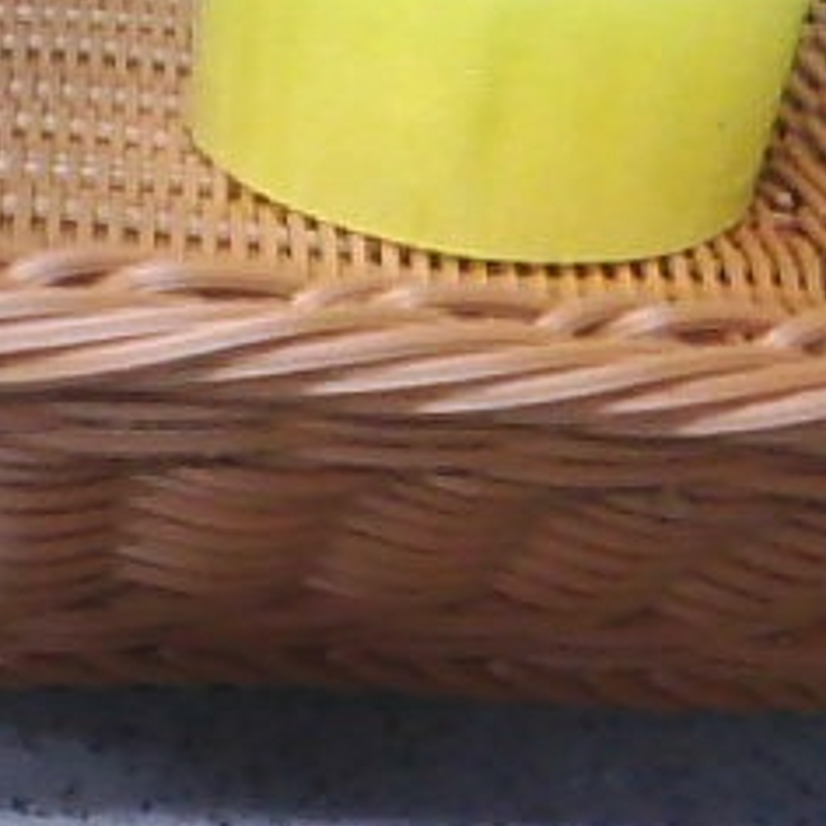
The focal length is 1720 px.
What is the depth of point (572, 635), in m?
0.196
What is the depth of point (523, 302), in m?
0.156
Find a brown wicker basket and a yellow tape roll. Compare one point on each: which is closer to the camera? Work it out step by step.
Brown wicker basket: at (309, 453), depth: about 15.8 cm
Yellow tape roll: at (505, 40), depth: about 27.5 cm
Comparison: 15.8 < 27.5
Answer: brown wicker basket
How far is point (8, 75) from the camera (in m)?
0.343
